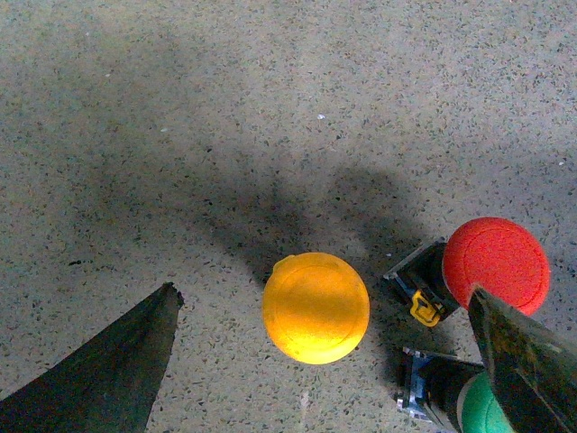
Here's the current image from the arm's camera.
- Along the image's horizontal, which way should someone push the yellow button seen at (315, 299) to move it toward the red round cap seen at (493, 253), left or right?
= right
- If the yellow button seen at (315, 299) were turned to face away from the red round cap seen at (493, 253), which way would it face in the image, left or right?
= left
